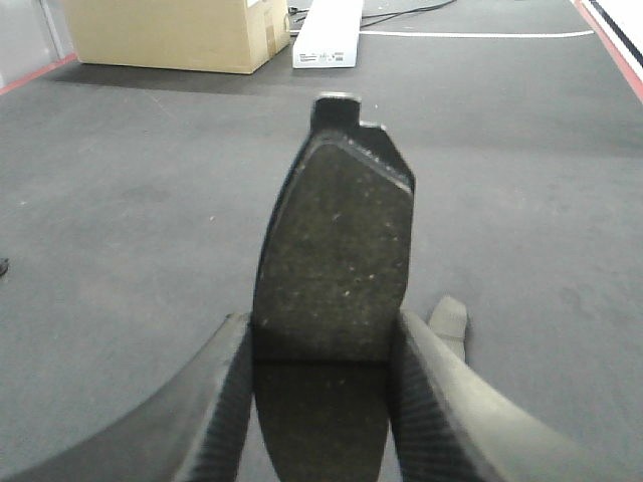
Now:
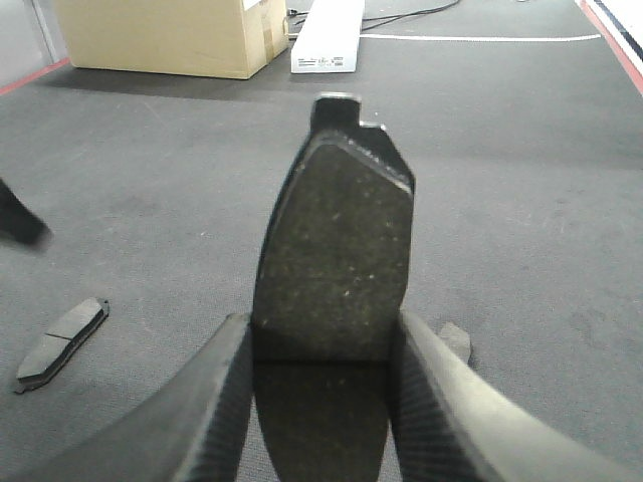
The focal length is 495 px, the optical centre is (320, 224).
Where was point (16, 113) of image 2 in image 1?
[26, 107]
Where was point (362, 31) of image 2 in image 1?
[361, 28]
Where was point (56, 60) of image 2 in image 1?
[63, 57]
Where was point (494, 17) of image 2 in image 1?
[491, 14]
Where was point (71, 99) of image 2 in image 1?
[79, 94]
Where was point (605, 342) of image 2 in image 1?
[593, 313]
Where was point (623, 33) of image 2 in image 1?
[615, 29]
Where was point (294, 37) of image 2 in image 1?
[296, 34]
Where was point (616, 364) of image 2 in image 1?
[603, 332]
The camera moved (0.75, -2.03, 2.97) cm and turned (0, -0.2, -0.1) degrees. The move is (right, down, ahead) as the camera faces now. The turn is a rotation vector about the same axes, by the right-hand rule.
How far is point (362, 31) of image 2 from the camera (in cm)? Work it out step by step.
Same point in image 1: (361, 28)
Lens distortion: small
Corrected for the turn = (361, 28) rotated by (0, 0.2, 0.1) degrees = (363, 28)
Disparity in y = 28 - 31 = -3 px, too small to triangulate
Depth ~ 133.8 cm
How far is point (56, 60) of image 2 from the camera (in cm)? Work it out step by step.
Same point in image 1: (63, 57)
Lens distortion: small
Corrected for the turn = (63, 57) rotated by (0, 0.2, 0.1) degrees = (65, 57)
Disparity in x = 65 - 56 = 9 px, too small to triangulate
Depth ~ 128.2 cm
